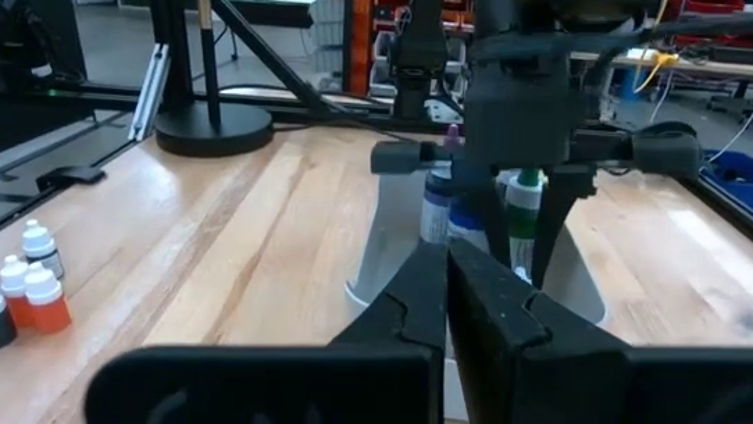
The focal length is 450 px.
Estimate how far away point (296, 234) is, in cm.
42.4
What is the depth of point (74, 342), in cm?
28.7
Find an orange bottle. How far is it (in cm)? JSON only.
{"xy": [45, 296], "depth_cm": 28.4}
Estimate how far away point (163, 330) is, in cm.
30.1
